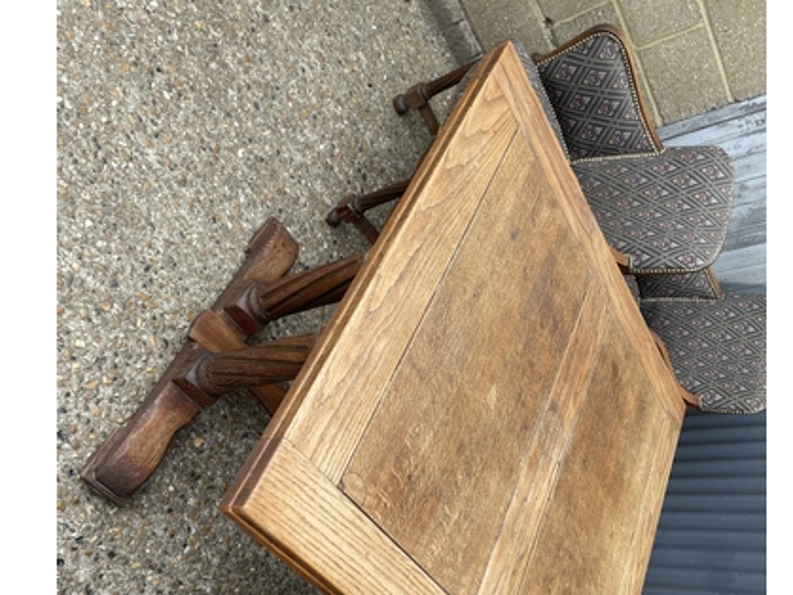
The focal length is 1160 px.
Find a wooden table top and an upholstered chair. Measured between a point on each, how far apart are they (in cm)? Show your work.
Wooden table top: pixel (481, 436), depth ≈ 164.8 cm
Upholstered chair: pixel (608, 158), depth ≈ 243.1 cm
Difference in the image plane ≈ 66.6 cm
Depth difference = 243.1 - 164.8 = 78.3 cm
Straight-line distance = √(difference in the image plane² + depth difference²) = √(66.6² + 78.3²) = 102.8 cm
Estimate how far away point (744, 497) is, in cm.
249.0
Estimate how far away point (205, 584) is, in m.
2.05
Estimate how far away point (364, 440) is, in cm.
149.3
